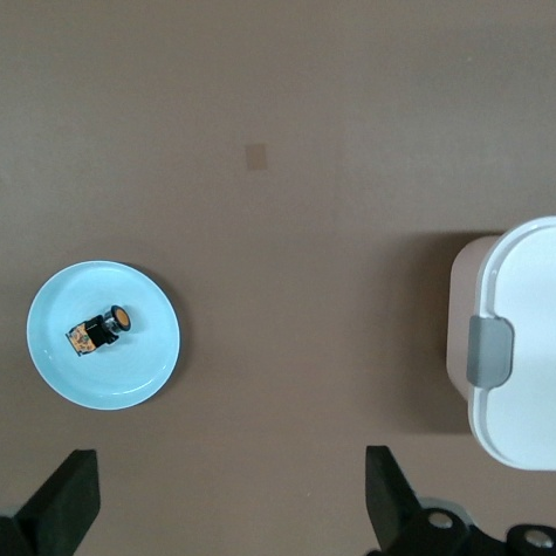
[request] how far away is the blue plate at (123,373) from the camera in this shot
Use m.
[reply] Somewhere near 0.568 meters.
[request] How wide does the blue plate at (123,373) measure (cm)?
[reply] I'd say 18.7 centimeters.
